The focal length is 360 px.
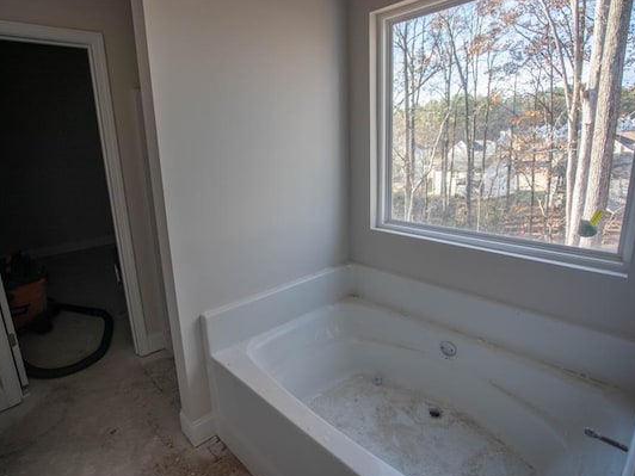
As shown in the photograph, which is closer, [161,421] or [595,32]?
[595,32]

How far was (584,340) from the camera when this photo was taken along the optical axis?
160cm

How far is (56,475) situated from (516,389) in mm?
2162

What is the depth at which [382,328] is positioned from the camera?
2.21 metres

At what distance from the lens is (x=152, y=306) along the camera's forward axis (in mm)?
2567

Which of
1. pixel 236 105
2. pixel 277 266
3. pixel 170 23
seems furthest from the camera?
pixel 277 266

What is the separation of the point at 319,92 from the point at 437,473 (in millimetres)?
1963

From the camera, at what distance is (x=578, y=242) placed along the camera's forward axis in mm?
1666

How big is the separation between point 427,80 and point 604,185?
100 cm

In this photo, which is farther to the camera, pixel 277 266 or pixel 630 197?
pixel 277 266

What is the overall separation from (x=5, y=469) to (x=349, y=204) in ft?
7.47

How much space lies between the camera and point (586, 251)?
5.36 ft

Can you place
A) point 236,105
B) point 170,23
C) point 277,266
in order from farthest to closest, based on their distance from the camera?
point 277,266 > point 236,105 > point 170,23

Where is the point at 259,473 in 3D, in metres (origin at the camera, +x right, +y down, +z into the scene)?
(-0.26, 1.03, 1.58)

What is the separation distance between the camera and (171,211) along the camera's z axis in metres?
1.57

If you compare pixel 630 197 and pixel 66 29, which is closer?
pixel 630 197

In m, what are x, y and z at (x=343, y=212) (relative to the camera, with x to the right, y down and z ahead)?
(0.16, -0.17, 2.38)

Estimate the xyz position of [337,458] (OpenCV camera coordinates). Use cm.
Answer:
(6, 70, 116)

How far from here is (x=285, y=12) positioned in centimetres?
182

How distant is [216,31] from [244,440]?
1.87 meters

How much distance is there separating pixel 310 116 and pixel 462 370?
1587 millimetres

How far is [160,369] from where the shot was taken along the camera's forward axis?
240cm

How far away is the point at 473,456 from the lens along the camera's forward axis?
1654mm
